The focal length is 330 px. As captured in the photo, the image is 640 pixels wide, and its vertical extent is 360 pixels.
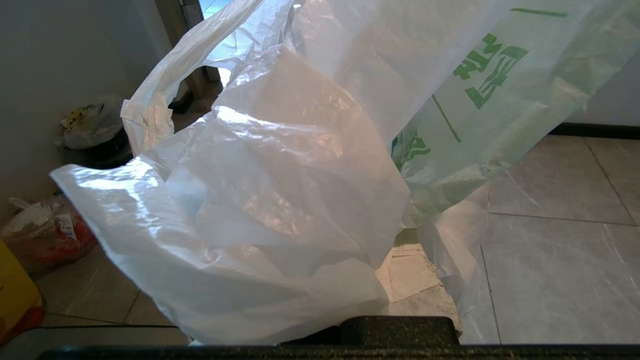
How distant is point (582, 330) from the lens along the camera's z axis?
68.5cm

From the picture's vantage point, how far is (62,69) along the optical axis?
941 mm

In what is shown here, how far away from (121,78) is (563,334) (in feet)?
4.906

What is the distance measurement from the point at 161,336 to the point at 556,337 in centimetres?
84.4

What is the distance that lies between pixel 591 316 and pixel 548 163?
1.598 ft

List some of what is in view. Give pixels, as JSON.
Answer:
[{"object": "trash bag", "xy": [299, 164]}]

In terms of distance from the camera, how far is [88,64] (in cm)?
102.9

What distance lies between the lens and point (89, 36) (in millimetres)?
1019

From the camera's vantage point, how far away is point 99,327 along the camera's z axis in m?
0.729

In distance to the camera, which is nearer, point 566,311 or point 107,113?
point 566,311

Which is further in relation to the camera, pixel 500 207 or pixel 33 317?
pixel 500 207

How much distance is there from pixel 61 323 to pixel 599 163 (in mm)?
1544

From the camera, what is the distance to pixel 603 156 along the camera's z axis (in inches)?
40.68

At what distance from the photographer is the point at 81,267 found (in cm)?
82.8

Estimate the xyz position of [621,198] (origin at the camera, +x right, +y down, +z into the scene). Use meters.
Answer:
(0.861, 0.053, 0.919)

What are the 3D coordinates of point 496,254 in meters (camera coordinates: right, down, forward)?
(0.443, 0.187, 0.812)

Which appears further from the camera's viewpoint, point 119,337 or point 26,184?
point 26,184

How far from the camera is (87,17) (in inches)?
39.58
